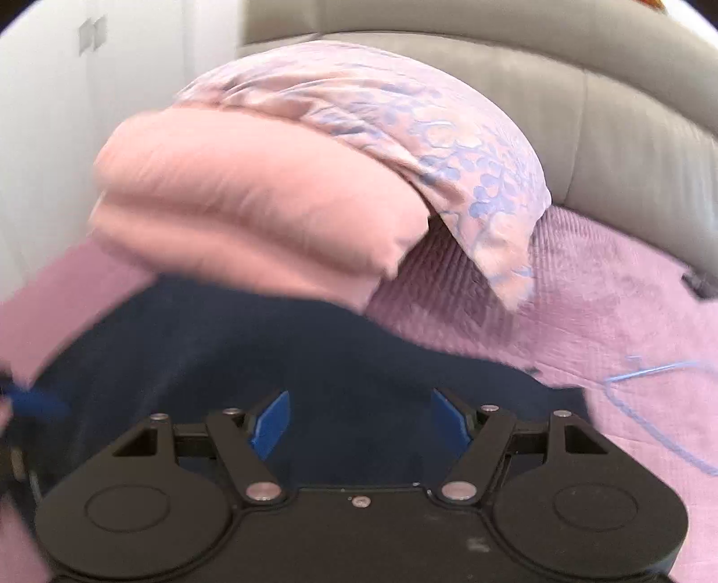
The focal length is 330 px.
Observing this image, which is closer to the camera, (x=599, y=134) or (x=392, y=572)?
(x=392, y=572)

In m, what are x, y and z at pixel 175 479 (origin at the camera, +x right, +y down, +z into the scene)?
(-0.038, 0.034, 0.053)

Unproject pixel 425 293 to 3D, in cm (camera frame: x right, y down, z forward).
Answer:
(7.1, -2.3, 39.1)

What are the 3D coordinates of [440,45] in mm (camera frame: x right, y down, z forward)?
(164, -585, 543)

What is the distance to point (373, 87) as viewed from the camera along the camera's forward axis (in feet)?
1.106

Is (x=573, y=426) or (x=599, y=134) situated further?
(x=599, y=134)

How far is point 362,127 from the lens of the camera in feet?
1.004

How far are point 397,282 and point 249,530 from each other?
371mm

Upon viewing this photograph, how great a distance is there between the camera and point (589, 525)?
40 millimetres

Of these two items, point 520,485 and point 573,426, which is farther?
point 573,426

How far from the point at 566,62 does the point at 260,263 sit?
2.395ft

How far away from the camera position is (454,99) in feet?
1.165

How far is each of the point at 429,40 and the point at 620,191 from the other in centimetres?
52.8

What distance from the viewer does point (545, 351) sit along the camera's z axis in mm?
330

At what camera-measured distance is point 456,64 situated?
544 mm

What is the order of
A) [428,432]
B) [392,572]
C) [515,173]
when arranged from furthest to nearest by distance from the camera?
[515,173]
[428,432]
[392,572]

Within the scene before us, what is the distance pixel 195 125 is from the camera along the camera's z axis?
0.348 metres

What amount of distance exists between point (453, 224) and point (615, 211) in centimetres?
54.0

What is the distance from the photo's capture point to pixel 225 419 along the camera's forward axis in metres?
0.084

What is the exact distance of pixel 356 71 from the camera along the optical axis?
14.06 inches

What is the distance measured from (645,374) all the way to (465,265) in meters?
0.291

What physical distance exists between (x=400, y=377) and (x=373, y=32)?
0.790 m

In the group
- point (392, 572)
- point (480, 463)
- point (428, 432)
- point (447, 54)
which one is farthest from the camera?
point (447, 54)
